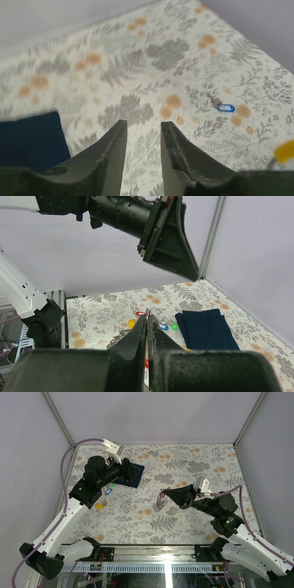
Input: Does the cloth at <8, 141> lie on the left-hand or right-hand side of the gripper? Tell me briefly.
Output: Easy: left.
Input: What distance along the pointing axis separates the jaws from the cloth at <8, 141>? Roughly is fine. Tell me briefly.
Output: 147 millimeters.
